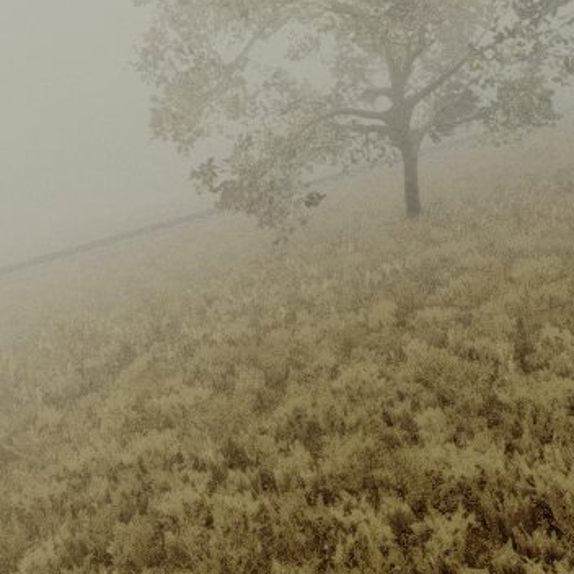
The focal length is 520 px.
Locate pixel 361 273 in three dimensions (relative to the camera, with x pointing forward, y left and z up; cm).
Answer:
(1114, -150, 34)

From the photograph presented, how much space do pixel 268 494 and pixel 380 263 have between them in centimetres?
779

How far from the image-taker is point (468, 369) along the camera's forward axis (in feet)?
22.8

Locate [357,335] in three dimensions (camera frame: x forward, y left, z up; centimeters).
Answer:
(858, -109, -73)

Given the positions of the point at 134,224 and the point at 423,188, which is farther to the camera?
the point at 134,224

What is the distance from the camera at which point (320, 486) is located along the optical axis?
17.8ft

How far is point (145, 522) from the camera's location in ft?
17.4

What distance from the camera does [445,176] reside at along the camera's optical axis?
2516 centimetres

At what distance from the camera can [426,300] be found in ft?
32.4

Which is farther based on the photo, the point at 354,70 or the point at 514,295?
the point at 354,70

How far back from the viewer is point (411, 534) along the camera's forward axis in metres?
5.05

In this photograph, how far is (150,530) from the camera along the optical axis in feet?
16.9

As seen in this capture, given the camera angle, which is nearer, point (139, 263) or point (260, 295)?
point (260, 295)

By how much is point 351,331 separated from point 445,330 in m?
1.50

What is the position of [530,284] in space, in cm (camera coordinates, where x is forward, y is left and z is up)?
(907, -395, 9)

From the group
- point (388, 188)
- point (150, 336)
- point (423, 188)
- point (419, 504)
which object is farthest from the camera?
point (388, 188)

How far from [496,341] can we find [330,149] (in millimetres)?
10922

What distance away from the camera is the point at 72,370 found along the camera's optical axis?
9.53m

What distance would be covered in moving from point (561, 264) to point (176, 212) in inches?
1310

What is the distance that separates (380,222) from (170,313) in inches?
338

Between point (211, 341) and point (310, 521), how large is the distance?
18.8 feet

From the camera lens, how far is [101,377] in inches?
345

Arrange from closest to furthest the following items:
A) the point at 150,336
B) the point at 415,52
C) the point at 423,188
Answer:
the point at 150,336, the point at 415,52, the point at 423,188
